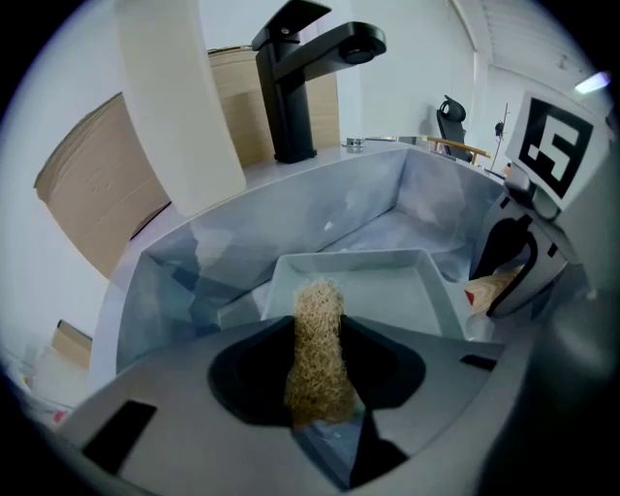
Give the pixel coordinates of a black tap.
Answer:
(311,69)

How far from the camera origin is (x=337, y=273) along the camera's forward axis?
0.663ft

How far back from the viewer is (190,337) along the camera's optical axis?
99mm

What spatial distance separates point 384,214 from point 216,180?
0.299m

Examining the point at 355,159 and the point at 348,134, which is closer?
the point at 355,159

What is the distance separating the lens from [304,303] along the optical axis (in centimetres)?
10.1

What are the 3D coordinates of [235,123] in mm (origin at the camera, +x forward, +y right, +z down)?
(172, -119, -193)

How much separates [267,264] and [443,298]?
22.2cm

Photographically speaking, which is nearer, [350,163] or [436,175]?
[350,163]

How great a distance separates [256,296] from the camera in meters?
0.194

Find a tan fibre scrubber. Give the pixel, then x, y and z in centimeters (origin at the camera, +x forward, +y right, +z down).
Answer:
[317, 348], at (8.2, 0.3, 6.5)

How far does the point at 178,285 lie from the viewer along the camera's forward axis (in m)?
0.125

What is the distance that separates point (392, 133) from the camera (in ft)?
2.143

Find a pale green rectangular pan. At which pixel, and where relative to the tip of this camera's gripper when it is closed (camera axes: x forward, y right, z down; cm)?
[373, 290], offset (6.7, 7.1, 0.3)

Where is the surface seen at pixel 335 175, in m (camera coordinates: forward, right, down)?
(0.168, 0.029, -0.087)

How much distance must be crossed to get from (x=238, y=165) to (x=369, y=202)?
0.210 metres

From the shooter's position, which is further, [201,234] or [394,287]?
[394,287]

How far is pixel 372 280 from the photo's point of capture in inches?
7.35

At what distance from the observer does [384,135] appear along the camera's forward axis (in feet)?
2.081

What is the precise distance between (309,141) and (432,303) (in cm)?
25.9
